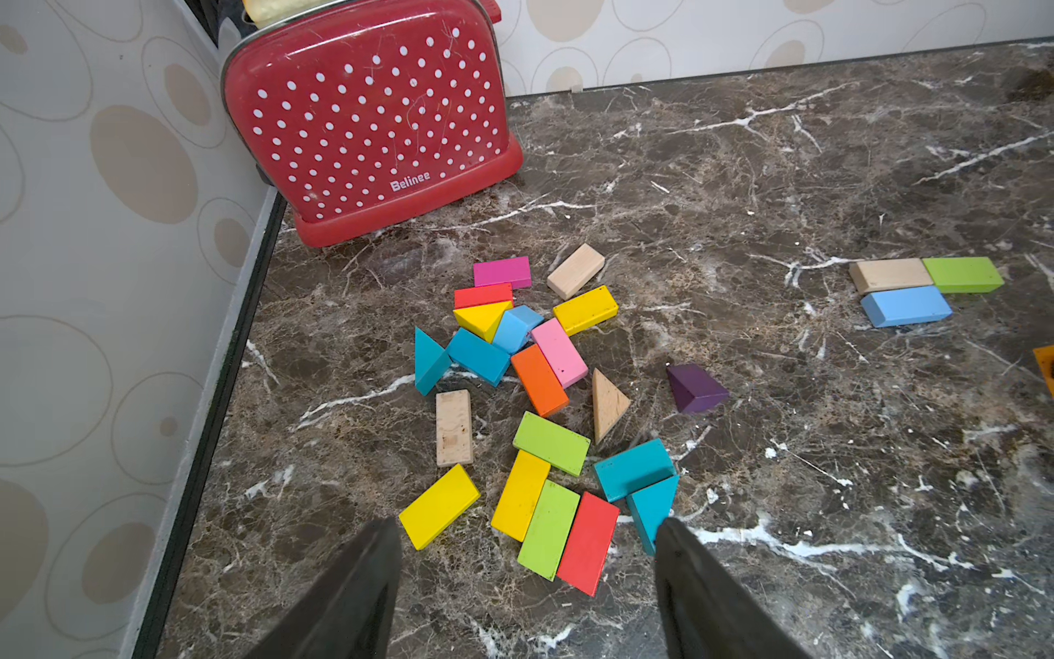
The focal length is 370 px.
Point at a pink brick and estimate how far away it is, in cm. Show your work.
Pixel: (550, 337)
Edges: (542, 323), (577, 381)
Apparent size = sqrt((577 - 542)^2 + (381 - 323)^2) = 68 px
Physical size: about 6.3 cm
Depth = focal length * physical size / apparent size = 370 * 6.3 / 68 = 34.3 cm
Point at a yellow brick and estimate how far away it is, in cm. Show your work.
Pixel: (452, 495)
Edges: (425, 491), (452, 522)
Apparent size = sqrt((452 - 425)^2 + (522 - 491)^2) = 41 px
Physical size: about 3.2 cm
Depth = focal length * physical size / apparent size = 370 * 3.2 / 41 = 28.9 cm
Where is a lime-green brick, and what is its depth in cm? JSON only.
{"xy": [558, 502], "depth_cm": 29.1}
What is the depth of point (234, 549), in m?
0.308
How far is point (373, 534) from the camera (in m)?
0.085
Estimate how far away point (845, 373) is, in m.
0.334
